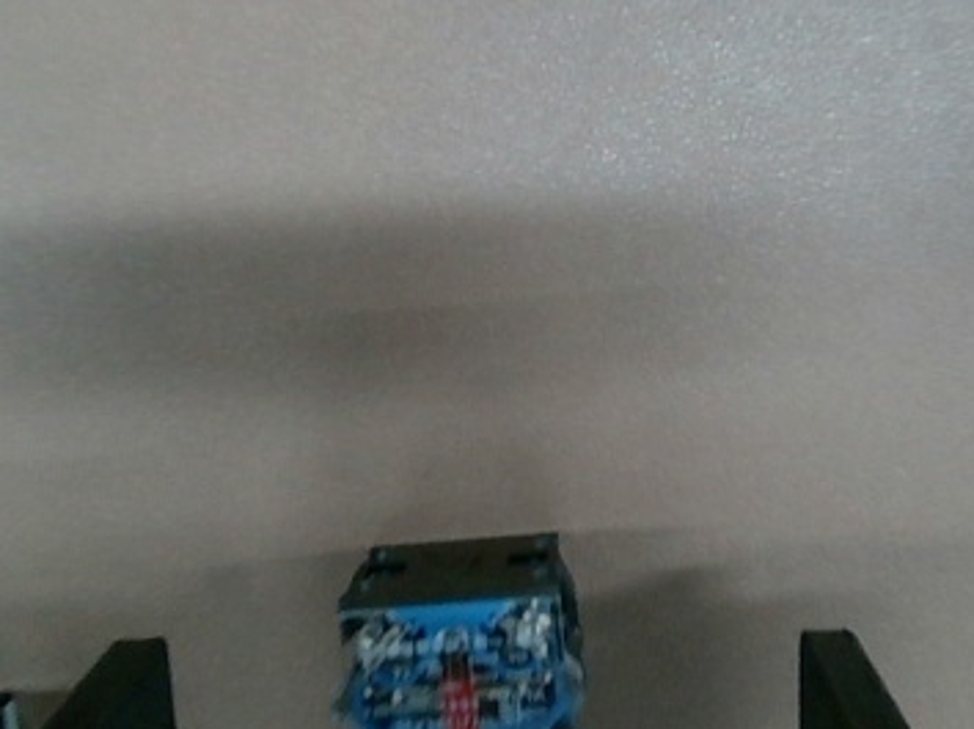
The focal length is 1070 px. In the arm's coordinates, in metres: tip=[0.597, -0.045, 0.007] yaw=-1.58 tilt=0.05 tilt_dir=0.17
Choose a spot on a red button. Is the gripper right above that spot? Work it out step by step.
Red button: at (460, 686)
Going straight down, the gripper lands at: (486, 653)
Gap right in the picture ≈ -0.002 m
Gap up in the picture ≈ 0.002 m
Picture right, in the arm's axes = (cos(yaw), sin(yaw)) = (cos(-1.58), sin(-1.58)) = (-0.009, -1.000)
Picture up, in the arm's axes = (-sin(yaw), cos(yaw)) = (1.000, -0.009)
Move = gap right × picture right + gap up × picture up = -0.002 × (-0.009, -1.000) + 0.002 × (1.000, -0.009) = (0.002, 0.002) m
Goal = tip + move = (0.597, -0.045) + (0.002, 0.002) = (0.599, -0.043) m
Distance to move = √(0.002² + 0.002²) = 0.003 m
Lined up (within 0.02 m)? 0.003 < 0.02, so yes
